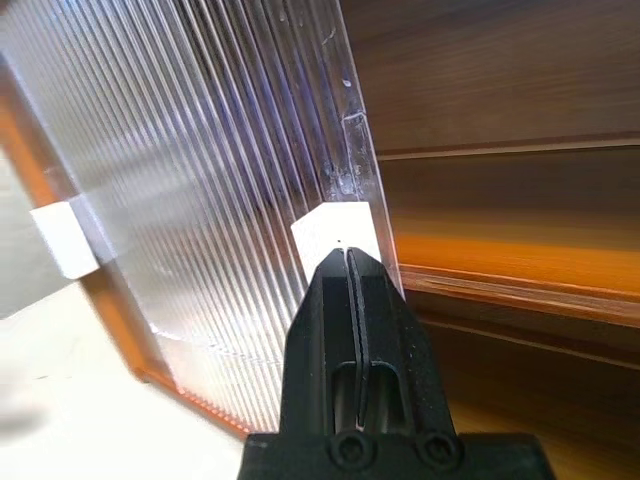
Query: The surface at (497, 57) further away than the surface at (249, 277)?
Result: No
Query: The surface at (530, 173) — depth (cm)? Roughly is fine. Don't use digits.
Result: Eleven centimetres
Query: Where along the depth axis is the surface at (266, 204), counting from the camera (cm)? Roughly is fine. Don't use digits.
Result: Fourteen centimetres
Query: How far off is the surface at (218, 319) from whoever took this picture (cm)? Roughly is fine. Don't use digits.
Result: Twenty centimetres
